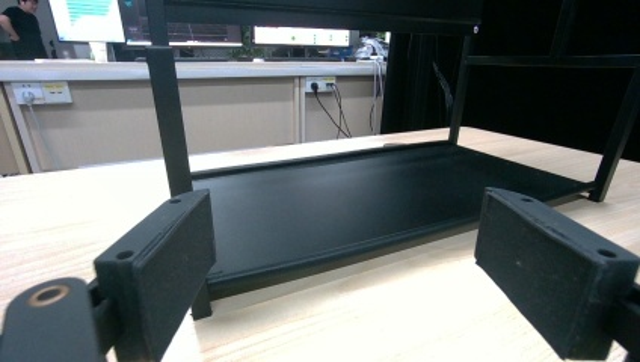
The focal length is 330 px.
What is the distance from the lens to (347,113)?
1.812 m

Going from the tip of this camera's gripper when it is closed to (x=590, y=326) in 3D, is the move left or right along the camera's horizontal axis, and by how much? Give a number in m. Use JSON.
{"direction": "right", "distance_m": 0.046}

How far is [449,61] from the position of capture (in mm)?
1380

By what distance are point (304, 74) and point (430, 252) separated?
144.1 centimetres

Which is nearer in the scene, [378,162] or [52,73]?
[378,162]

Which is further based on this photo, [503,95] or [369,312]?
[503,95]

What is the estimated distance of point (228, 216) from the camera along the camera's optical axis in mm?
312

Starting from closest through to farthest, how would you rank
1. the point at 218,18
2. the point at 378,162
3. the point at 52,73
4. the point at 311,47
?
the point at 218,18
the point at 378,162
the point at 52,73
the point at 311,47

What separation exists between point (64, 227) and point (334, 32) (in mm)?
2002

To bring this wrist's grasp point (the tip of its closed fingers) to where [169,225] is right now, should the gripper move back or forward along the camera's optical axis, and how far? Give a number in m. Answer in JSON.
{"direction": "back", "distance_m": 0.037}

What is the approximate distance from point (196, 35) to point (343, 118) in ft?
2.953

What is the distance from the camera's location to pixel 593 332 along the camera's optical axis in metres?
0.067

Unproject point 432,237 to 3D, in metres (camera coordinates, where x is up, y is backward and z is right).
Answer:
(-0.049, -0.285, 0.099)

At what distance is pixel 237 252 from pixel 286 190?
0.132 metres

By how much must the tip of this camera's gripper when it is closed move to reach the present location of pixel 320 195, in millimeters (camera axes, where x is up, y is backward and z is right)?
(-8, -253, -8)

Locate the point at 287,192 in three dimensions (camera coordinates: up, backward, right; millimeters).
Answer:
(-12, -371, -36)

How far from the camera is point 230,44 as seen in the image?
5.978 ft

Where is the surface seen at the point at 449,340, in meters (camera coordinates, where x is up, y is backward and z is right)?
(-0.092, -0.188, 0.075)

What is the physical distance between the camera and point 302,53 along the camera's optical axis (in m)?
2.059

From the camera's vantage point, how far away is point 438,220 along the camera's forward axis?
0.313m

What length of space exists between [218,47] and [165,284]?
77.28 inches

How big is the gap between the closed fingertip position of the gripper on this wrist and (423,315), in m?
0.134

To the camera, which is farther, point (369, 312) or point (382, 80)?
point (382, 80)

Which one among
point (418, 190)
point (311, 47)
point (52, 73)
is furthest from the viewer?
point (311, 47)

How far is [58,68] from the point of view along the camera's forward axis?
3.880 ft

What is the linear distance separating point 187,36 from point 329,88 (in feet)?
2.631

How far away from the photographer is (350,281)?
23.9cm
